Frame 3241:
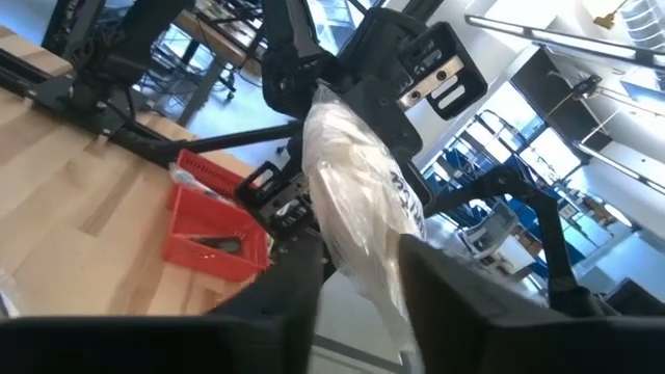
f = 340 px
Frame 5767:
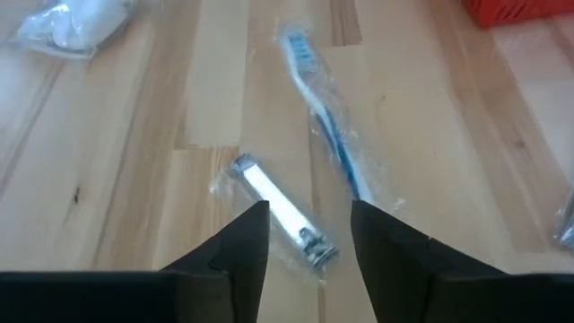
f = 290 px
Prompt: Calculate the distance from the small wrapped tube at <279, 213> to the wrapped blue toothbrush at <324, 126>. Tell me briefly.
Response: roughly 6 cm

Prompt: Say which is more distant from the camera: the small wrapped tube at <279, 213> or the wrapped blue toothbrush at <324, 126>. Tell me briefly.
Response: Looks like the wrapped blue toothbrush.

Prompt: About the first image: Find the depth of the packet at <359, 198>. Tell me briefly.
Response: 12 cm from the camera.

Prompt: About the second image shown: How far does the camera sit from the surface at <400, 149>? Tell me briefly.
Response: 17 cm.

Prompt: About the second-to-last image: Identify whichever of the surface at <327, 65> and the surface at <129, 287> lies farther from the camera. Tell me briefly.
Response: The farther one is the surface at <129, 287>.

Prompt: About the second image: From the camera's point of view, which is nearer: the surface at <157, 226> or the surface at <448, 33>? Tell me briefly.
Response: Looks like the surface at <157, 226>.

